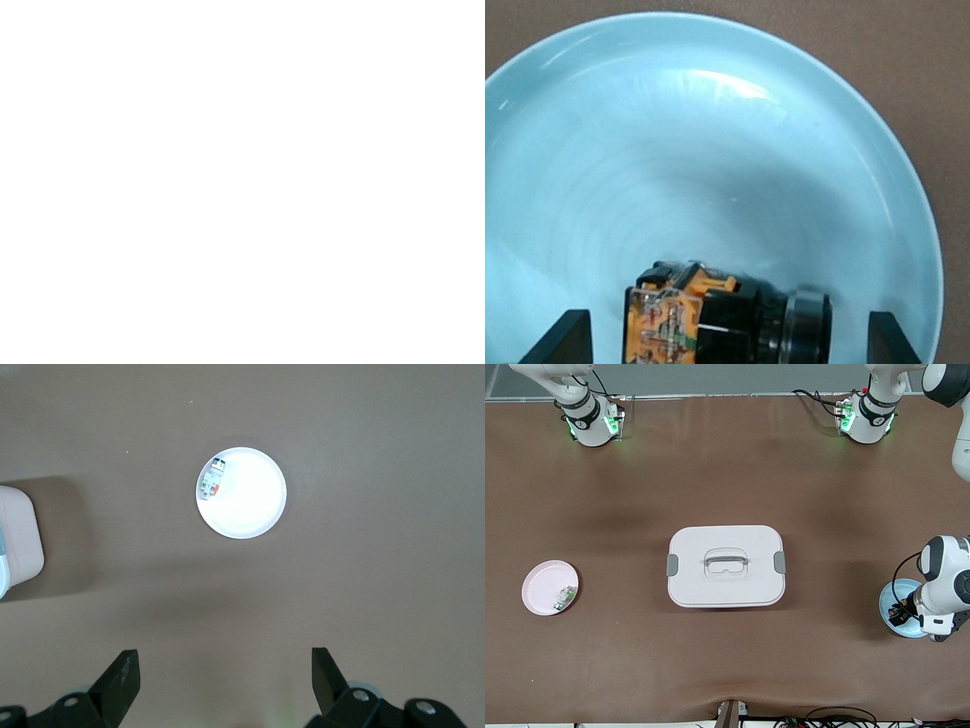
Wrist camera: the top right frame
Prompt: Between the blue plate at (672, 142) and point (910, 324), how far is it in centimeters?
Response: Approx. 10.4 cm

Prompt: Between point (843, 172) and point (666, 44), how far is it in centimeters?
Response: Approx. 7.4 cm

Prompt: Between point (536, 163) and point (963, 276), how far is it in centimeters?
Response: Approx. 16.0 cm

Prompt: Between point (798, 240) and point (850, 318), how far is it in centimeters?
Response: Approx. 3.4 cm

Prompt: How far off is the blue plate at (672, 142) from whoever took this picture in centimeters?
Response: Approx. 16.8 cm

